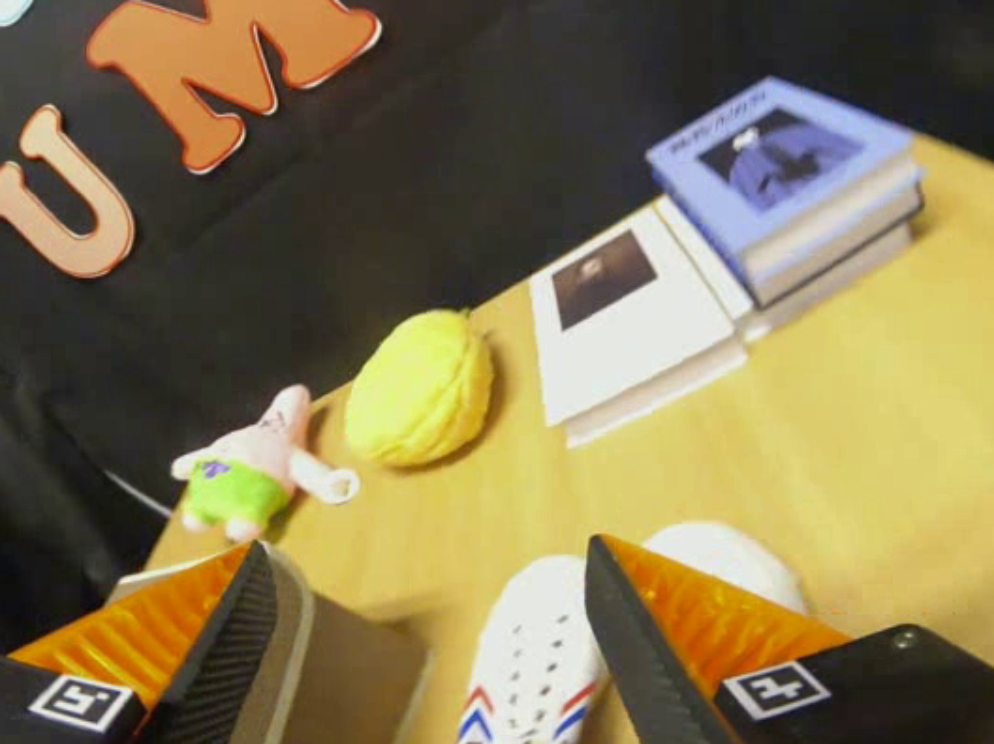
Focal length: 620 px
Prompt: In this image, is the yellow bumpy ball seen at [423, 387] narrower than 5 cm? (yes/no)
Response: no

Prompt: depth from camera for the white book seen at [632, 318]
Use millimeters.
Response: 493 mm

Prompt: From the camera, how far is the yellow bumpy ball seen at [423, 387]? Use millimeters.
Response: 530 mm

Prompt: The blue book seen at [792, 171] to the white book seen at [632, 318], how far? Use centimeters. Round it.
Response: 19 cm

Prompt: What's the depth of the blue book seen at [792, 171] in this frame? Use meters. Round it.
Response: 0.39 m

